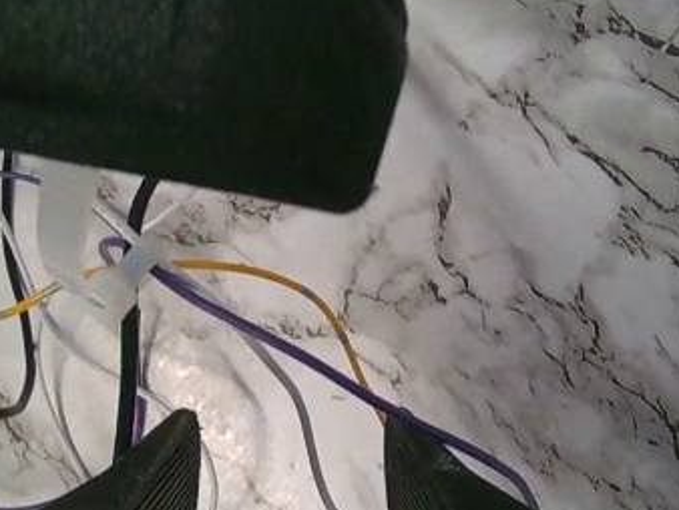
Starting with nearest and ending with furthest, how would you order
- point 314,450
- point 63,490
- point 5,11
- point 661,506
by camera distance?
point 5,11
point 661,506
point 314,450
point 63,490

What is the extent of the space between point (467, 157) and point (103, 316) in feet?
0.338

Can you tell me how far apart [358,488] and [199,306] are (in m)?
0.065

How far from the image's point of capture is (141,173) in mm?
51

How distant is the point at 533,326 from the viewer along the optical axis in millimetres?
187

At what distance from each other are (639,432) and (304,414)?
81 millimetres

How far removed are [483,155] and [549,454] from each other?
7.3 cm

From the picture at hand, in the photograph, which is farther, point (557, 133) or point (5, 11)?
point (557, 133)

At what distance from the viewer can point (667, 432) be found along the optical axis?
176 mm

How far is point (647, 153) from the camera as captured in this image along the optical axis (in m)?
0.183

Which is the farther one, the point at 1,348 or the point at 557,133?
the point at 1,348

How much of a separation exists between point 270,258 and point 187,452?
0.094 metres

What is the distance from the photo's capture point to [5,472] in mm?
232

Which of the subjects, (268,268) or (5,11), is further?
(268,268)

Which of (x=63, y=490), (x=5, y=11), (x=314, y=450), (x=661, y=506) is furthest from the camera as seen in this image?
(x=63, y=490)

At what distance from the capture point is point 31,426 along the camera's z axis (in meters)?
0.231

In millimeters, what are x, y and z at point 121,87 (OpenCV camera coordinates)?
(-13, -10, 48)

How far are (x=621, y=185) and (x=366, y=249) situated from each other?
62 mm

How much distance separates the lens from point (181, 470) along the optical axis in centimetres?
11.5

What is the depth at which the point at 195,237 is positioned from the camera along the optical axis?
218 millimetres

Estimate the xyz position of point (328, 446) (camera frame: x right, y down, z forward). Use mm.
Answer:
(-3, 50, 201)

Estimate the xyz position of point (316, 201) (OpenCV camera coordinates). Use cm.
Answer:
(-0.2, -0.3, 5.3)

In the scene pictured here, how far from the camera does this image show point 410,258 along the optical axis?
19.8 cm
